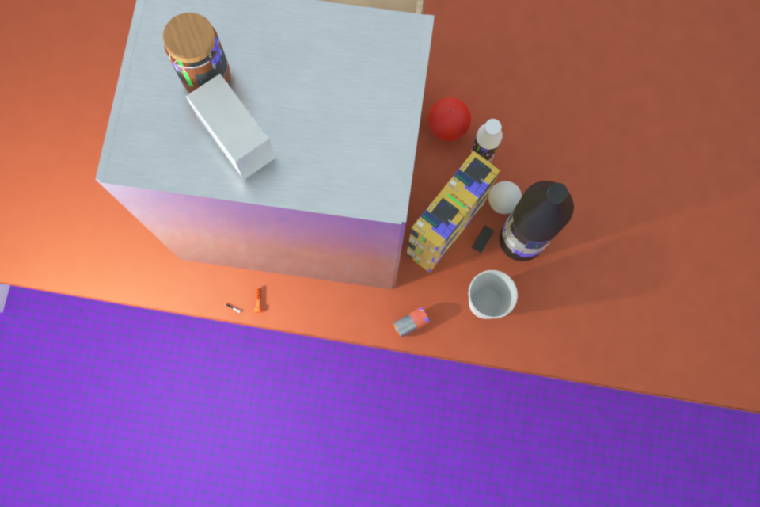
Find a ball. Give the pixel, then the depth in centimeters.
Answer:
(504,197), 151.8 centimeters

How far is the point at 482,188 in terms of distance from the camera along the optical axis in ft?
4.483

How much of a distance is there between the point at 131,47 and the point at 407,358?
1.237 m

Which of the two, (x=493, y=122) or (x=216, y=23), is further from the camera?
(x=493, y=122)

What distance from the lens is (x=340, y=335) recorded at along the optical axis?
151.7 cm

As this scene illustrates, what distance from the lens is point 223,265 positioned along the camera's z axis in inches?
60.70

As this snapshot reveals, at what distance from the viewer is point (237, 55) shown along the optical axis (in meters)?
1.121

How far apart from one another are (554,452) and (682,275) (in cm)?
72.9

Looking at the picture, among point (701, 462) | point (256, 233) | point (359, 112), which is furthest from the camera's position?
point (701, 462)

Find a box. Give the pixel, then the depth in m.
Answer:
(231,126), 1.020 m

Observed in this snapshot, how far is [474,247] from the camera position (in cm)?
154.6

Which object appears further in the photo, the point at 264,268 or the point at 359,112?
the point at 264,268

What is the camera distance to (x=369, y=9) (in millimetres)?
1139

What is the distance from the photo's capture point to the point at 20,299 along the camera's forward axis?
2.161m

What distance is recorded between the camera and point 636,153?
63.24 inches

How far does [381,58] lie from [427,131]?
0.498 meters

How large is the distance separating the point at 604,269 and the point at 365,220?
0.661 m

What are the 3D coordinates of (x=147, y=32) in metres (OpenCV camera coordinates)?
(-0.325, -0.309, 1.127)

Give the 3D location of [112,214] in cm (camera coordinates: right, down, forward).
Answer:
(-52.1, -7.6, 156.5)
